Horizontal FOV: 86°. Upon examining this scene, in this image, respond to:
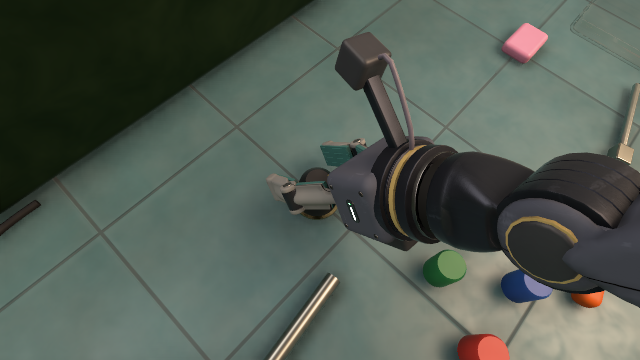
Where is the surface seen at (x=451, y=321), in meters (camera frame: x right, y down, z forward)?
(0.126, 0.135, 0.332)

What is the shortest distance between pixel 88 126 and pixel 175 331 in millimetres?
222

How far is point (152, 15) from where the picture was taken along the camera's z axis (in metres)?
0.327

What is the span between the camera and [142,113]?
396 millimetres

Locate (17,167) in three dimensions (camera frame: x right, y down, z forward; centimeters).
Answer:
(-28.4, -1.2, 32.5)

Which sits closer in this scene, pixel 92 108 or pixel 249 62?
pixel 92 108

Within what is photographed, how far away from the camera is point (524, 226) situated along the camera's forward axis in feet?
0.487

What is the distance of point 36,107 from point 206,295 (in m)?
0.224

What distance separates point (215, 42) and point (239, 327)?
0.315 metres

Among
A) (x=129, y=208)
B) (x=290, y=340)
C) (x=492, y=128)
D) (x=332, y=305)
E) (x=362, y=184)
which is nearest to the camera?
(x=362, y=184)

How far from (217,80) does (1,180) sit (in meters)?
0.240

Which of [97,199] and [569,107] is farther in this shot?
[569,107]

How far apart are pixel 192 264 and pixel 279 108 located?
206 millimetres

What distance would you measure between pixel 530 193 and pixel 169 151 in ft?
1.182

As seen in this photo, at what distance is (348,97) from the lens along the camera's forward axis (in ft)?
1.442

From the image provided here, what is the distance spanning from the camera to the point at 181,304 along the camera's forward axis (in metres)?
0.326

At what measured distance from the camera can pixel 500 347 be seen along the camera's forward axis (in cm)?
29.0

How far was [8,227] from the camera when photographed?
13.54 inches

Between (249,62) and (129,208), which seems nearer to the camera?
(129,208)

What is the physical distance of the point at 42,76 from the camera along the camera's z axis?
28.9 centimetres

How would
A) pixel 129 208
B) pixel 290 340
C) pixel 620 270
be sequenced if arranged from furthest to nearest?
pixel 129 208 → pixel 290 340 → pixel 620 270

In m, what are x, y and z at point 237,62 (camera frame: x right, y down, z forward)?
(-0.108, -0.154, 0.455)

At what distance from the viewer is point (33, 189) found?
1.165ft
